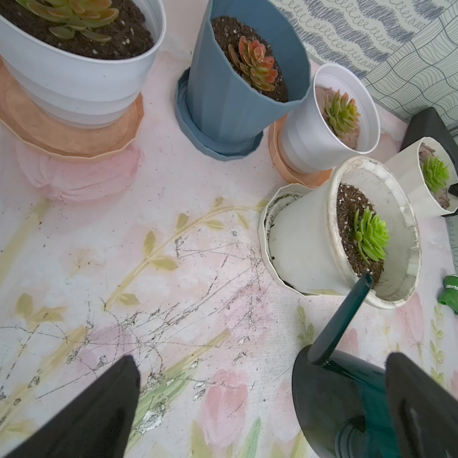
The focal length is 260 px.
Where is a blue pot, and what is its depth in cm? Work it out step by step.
Position in the image: (233, 112)
Endpoints: (192, 62), (310, 85)
Size in pixels = √((310 - 192)² + (85 - 62)²) = 120 px
True size ≈ 14.2 cm
Depth = focal length × true size / size in pixels = 260 × 14.2 / 120 = 30.8 cm
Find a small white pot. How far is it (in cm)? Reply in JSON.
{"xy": [314, 150], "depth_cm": 35.9}
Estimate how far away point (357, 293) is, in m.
0.237
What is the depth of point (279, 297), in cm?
36.8
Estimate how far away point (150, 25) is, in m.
0.249
